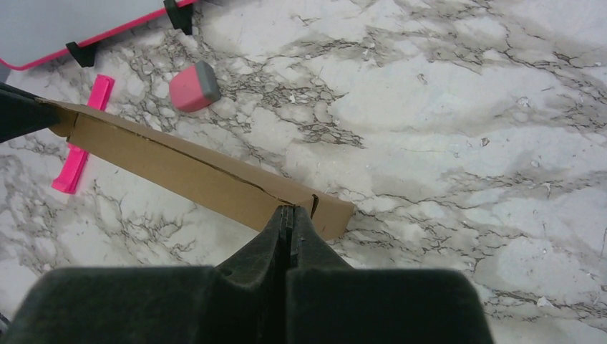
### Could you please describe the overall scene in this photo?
A dark gripper reaches over a white and grey marble-patterned surface and touches a long, narrow brown object that looks like cardboard. Near it are a pink and grey block and a bright pink strip. At the top left is part of a pale object with a pink edge and black supports.

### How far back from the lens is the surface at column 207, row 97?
336 millimetres.

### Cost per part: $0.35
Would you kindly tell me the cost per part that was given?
The cost per part given is $0.35.

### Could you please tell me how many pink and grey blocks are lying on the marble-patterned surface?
Just one.

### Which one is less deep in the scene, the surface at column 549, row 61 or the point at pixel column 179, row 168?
The point at pixel column 179, row 168.

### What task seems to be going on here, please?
The long brown cardboard-like object seems to be being gripped or handled.

